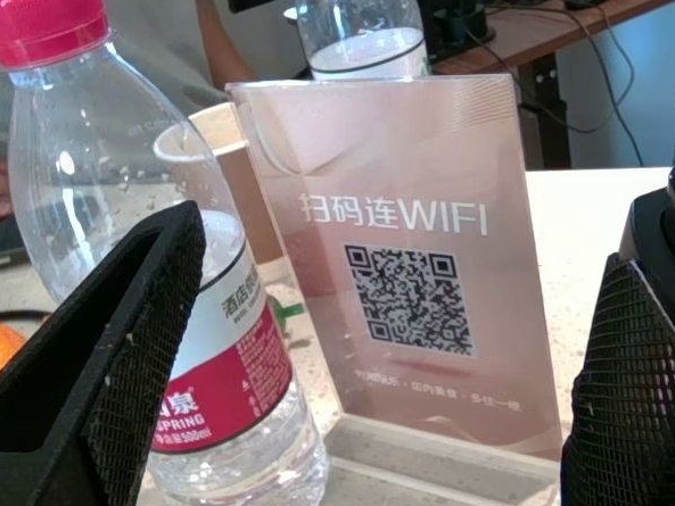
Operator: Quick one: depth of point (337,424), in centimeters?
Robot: 32.4 centimeters
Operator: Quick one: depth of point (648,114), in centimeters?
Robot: 161.9 centimeters
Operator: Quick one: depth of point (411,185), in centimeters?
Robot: 23.2 centimeters
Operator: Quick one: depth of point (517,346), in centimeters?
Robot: 24.7 centimeters
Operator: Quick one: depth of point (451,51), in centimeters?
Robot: 94.4 centimeters
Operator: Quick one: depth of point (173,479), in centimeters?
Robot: 26.1 centimeters
